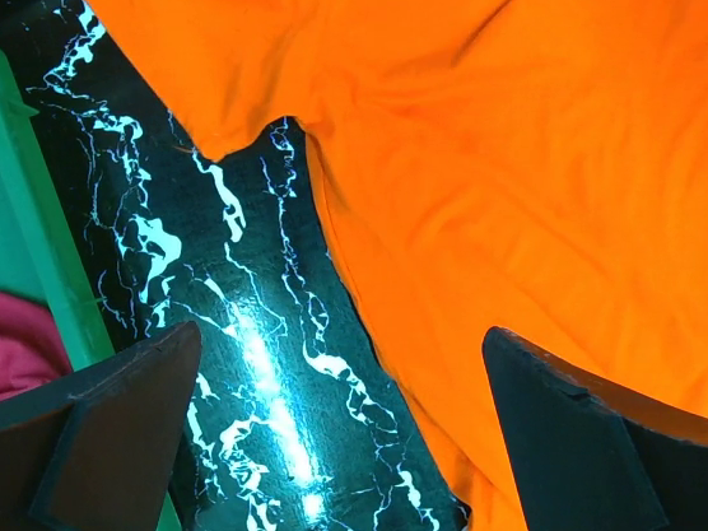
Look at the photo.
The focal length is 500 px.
Taking depth into account, what's the distance between the point at 394,33 and the point at 438,516? (in mm) A rough figure will do. Reply in plain English.
They're about 332 mm apart.
Give me the range from the camera to the point at 438,516. (in mm) A rough figure will do. Reply in plain English.
The camera is 351 mm from the point at 438,516.
Estimate the distance that separates the point at 124,135 and the point at 162,223. (in mm) A rough figure will do. Reply in plain English.
Around 62 mm.
How far is the point at 394,33 from where the picture was taken? (in mm) A rough figure will do. Reply in plain English.
About 319 mm.
How far away does the point at 159,192 sit from the point where this was shot? (in mm) A rough figure will do. Reply in plain English.
Roughly 326 mm from the viewpoint.
The point at 409,327: less than 550 mm from camera?
yes
